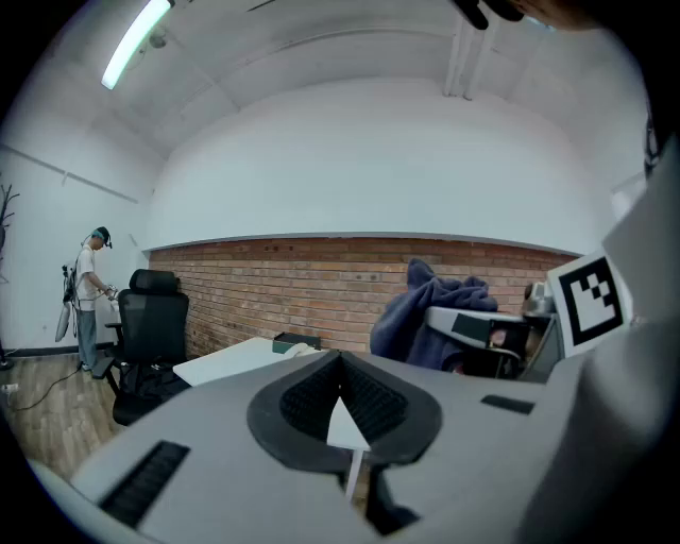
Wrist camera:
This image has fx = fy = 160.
Say the depth of pixel (x=221, y=337). Answer in meters. A rough figure will do. Leave out the unit.
Answer:
1.09
In this picture, how far from the camera is pixel (x=446, y=225)? Answer in meters. A rough figure will do. Leave out the unit.
Answer:
0.73
From this vantage point, how far off is the cloth seen at (x=424, y=308)? Answer in meters. A rough figure will do. Leave out the unit.
Answer:
0.16
Estimate, in the real 3D scene, the distance from pixel (x=309, y=217) to pixel (x=267, y=299). Answer in meters. A rough figure will do. Leave out the unit.
Answer:
0.62
